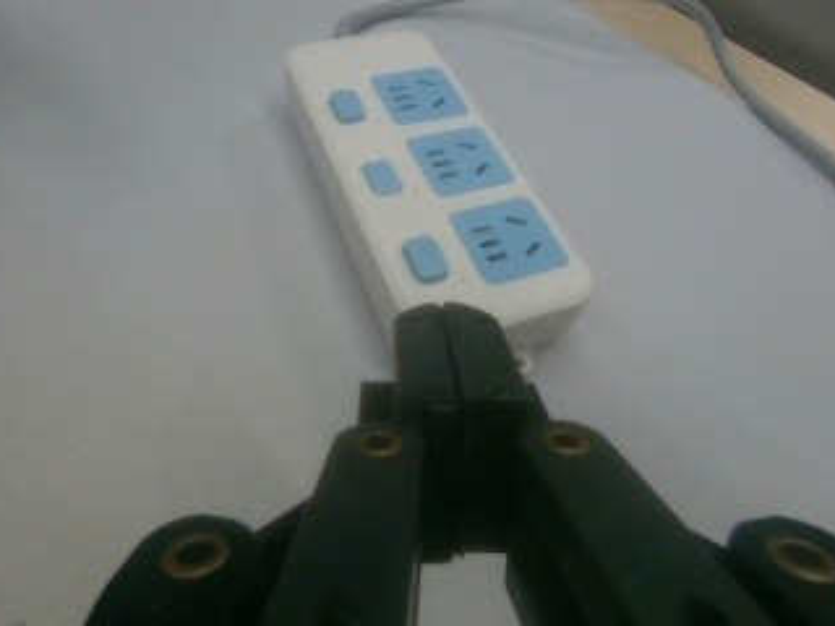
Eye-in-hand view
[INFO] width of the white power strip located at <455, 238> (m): 0.07
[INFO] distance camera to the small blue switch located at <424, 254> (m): 0.20
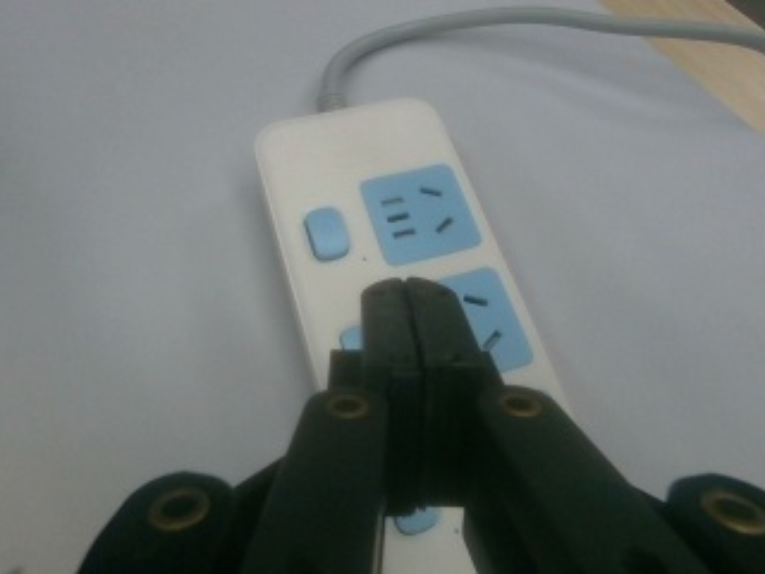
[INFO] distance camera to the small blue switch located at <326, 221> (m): 0.17
